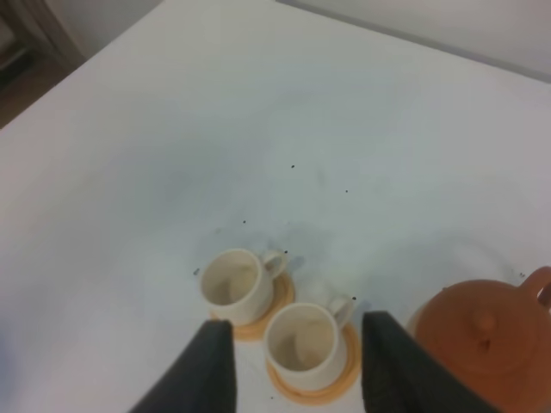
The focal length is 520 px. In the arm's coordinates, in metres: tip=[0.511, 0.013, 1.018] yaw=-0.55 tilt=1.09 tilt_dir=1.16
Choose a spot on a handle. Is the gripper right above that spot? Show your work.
Handle: pixel (274, 267)
Spot straight below the gripper: below the image
Offset right in the image ~ -0.063 m
Offset up in the image ~ 0.194 m
Image right, in the arm's axes = (cos(yaw), sin(yaw)) = (cos(-0.55), sin(-0.55)) = (0.853, -0.523)
Image up, in the arm's axes = (-sin(yaw), cos(yaw)) = (0.523, 0.853)
Move = offset right * image right + offset up * image up = -0.063 * (0.853, -0.523) + 0.194 * (0.523, 0.853) = (0.048, 0.198) m
Goal = tip + move = (0.511, 0.013) + (0.048, 0.198) = (0.559, 0.211) m
Length of the move = sqrt(0.048**2 + 0.198**2) = 0.204 m
Lined up (within 0.02 m)? 0.204 >= 0.02, so no
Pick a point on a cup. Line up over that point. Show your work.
Cup: pixel (238, 280)
Spot straight below the gripper: below the image
Offset right in the image ~ -0.098 m
Offset up in the image ~ 0.193 m
Image right, in the arm's axes = (cos(yaw), sin(yaw)) = (cos(-0.55), sin(-0.55)) = (0.853, -0.523)
Image up, in the arm's axes = (-sin(yaw), cos(yaw)) = (0.523, 0.853)
Move = offset right * image right + offset up * image up = -0.098 * (0.853, -0.523) + 0.193 * (0.523, 0.853) = (0.017, 0.216) m
Goal = tip + move = (0.511, 0.013) + (0.017, 0.216) = (0.528, 0.229) m
Length of the move = sqrt(0.017**2 + 0.216**2) = 0.217 m
Lined up already (within 0.02 m)? 0.217 >= 0.02, so no
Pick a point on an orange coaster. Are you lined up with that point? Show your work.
Orange coaster: pixel (251, 331)
Spot straight below the gripper: below the image
Offset right in the image ~ -0.088 m
Offset up in the image ~ 0.148 m
Image right, in the arm's axes = (cos(yaw), sin(yaw)) = (cos(-0.55), sin(-0.55)) = (0.853, -0.523)
Image up, in the arm's axes = (-sin(yaw), cos(yaw)) = (0.523, 0.853)
Move = offset right * image right + offset up * image up = -0.088 * (0.853, -0.523) + 0.148 * (0.523, 0.853) = (0.002, 0.172) m
Goal = tip + move = (0.511, 0.013) + (0.002, 0.172) = (0.513, 0.185) m
Length of the move = sqrt(0.002**2 + 0.172**2) = 0.172 m
Lined up (within 0.02 m)? 0.172 >= 0.02, so no
